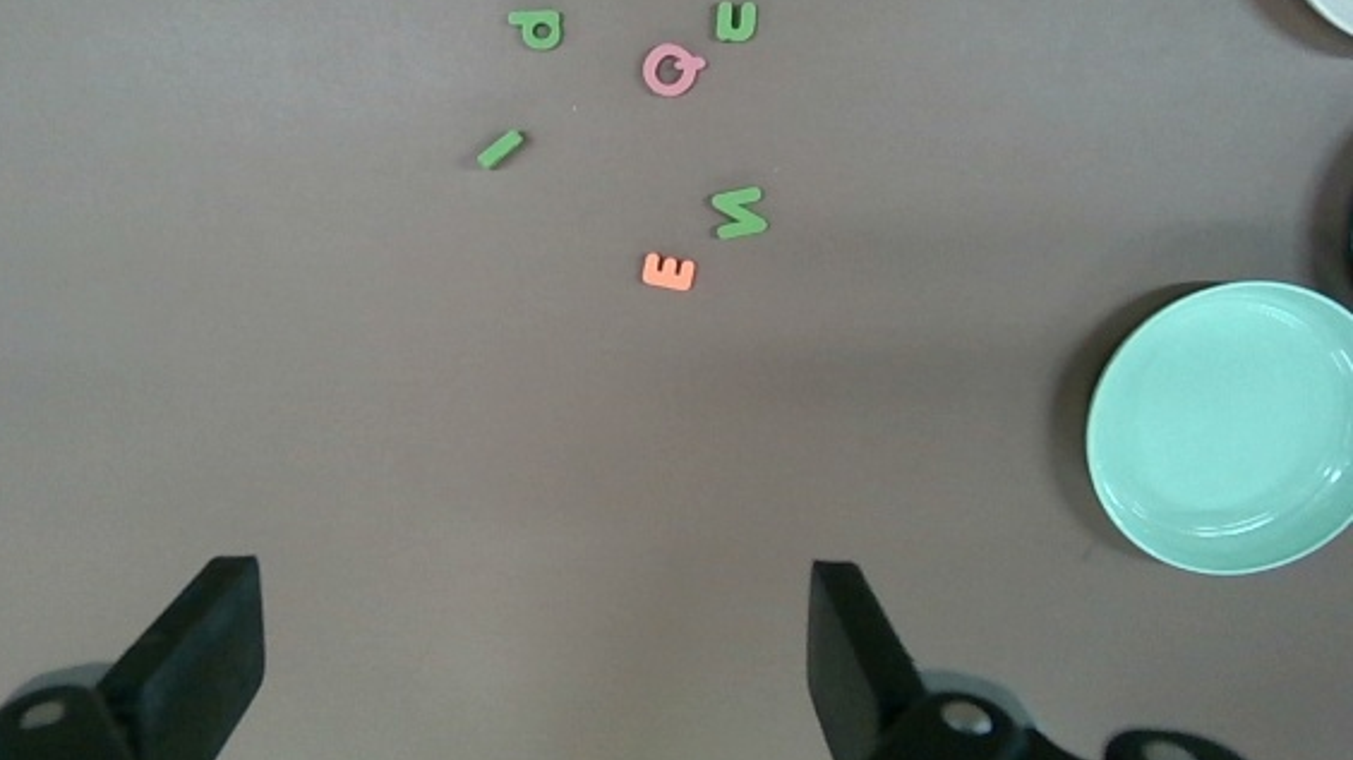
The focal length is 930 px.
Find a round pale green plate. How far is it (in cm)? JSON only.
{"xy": [1222, 406], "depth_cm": 61.9}
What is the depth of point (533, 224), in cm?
61.3
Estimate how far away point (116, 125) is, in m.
0.607
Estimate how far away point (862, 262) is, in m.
0.614
